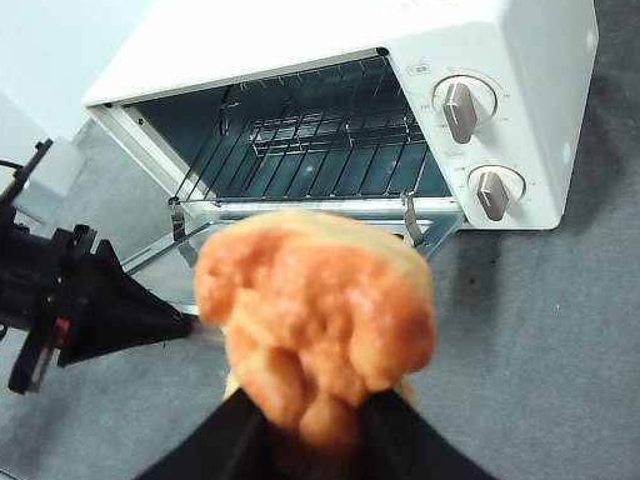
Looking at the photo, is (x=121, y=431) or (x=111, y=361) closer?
(x=121, y=431)

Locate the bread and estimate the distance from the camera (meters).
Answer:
[320, 309], 0.093 meters

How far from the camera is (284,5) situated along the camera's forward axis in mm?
398

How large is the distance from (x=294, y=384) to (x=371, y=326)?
1.6 centimetres

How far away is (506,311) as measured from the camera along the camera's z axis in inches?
15.95

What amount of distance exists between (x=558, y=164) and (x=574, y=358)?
0.13 m

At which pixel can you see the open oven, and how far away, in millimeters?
[501, 34], 287 millimeters

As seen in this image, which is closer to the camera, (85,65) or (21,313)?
(21,313)

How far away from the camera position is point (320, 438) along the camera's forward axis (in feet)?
0.30

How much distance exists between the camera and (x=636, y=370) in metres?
0.34

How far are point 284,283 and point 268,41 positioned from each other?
1.034ft

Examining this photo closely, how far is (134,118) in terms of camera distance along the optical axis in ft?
1.60

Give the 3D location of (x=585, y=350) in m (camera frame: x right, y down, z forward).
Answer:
(0.170, 0.071, 0.364)

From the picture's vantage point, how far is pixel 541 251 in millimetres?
421

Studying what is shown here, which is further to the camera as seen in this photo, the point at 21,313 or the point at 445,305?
the point at 445,305

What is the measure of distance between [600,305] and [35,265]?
0.38 metres

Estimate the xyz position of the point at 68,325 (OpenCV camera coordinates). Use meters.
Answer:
(-0.168, 0.057, 0.374)

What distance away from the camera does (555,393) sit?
1.171ft

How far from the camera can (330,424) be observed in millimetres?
93
